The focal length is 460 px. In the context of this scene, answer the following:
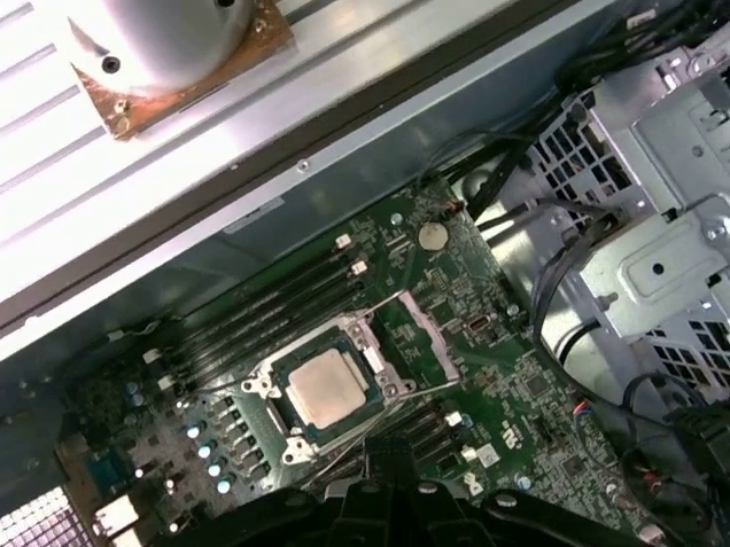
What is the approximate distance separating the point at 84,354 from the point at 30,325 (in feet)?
0.34

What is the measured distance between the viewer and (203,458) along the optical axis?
304mm

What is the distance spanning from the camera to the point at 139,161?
1.132 ft

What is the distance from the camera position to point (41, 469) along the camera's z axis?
0.25 metres

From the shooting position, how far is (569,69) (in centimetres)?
25.8

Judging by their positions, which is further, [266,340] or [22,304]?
[266,340]

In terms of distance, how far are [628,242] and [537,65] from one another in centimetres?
10.0

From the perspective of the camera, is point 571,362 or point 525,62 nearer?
point 525,62

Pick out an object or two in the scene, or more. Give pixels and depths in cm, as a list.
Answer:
- cpu (321, 385): 29.9 cm

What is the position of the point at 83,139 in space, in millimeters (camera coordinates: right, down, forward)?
(-217, -104, 347)

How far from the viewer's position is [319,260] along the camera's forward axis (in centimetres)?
31.3

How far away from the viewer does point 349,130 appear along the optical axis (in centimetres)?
16.8

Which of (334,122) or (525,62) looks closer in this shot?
(334,122)

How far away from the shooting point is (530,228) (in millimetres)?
331

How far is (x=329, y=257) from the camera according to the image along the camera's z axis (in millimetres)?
312

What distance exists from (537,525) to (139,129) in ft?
1.18

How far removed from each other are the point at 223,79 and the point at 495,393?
302 mm

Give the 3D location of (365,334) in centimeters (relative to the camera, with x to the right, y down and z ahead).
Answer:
(0.0, 4.0, 30.1)
